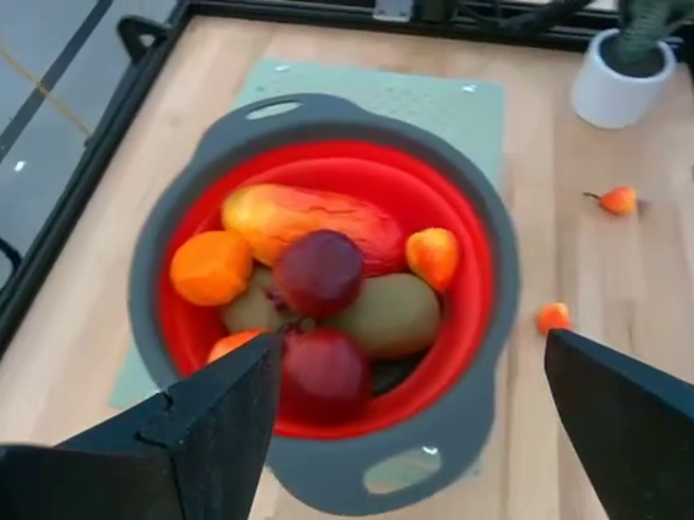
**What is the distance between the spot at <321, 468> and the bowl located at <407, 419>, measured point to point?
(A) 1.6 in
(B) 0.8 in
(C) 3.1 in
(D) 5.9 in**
A

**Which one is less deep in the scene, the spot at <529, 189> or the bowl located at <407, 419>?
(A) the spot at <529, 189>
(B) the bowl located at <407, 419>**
B

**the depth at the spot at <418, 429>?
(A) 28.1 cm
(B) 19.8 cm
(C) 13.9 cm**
B

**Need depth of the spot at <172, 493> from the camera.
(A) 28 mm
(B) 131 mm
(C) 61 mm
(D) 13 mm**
C

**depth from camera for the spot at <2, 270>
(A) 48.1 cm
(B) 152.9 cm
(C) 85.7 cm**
B

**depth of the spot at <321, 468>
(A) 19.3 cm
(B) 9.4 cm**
A

